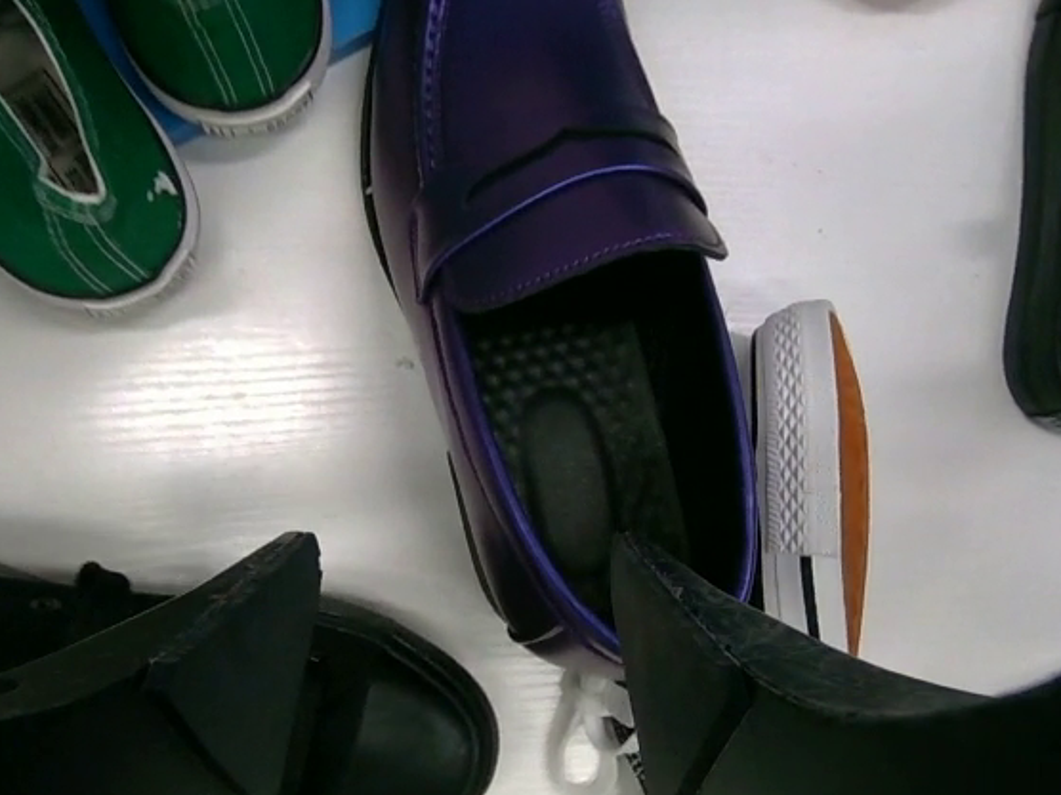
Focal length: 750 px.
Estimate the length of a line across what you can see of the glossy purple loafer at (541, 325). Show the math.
True size ≈ 9.0 cm
Endpoints: (424, 362), (708, 273)
Size in pixels = √((708 - 424)² + (362 - 273)²) = 298 px
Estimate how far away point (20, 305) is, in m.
0.265
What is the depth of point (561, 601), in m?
0.202
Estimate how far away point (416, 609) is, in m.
0.286
